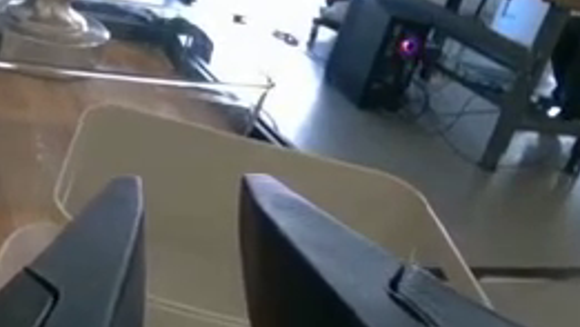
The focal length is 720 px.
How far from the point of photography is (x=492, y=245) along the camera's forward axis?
2773mm

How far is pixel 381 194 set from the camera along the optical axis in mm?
434

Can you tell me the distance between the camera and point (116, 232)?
0.277ft

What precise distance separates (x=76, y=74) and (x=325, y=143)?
254.6cm

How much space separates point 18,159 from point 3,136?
33mm

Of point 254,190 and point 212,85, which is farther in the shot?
point 212,85

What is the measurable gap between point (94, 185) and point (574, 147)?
3.71 m

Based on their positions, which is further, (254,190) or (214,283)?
(214,283)

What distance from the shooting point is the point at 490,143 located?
347.2cm

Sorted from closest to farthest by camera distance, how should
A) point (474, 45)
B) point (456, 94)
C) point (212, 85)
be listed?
1. point (212, 85)
2. point (474, 45)
3. point (456, 94)

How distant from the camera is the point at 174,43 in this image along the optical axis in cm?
78.1

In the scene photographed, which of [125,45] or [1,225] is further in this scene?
[125,45]

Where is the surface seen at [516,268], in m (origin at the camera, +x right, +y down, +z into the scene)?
(0.731, 0.339, 2.666)

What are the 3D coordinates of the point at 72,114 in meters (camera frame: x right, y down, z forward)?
(-0.175, -0.038, 0.565)

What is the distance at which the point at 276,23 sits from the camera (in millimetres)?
4441

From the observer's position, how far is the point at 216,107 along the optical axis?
66.5 cm

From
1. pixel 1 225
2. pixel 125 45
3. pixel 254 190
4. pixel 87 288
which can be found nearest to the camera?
pixel 87 288

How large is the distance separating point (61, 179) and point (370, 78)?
332.7cm

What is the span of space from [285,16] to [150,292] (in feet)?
13.89

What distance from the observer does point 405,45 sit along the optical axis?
11.805ft

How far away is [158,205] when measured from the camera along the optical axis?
426 mm

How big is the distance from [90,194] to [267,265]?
313 millimetres

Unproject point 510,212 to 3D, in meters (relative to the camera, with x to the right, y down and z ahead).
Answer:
(0.827, 0.179, 3.077)
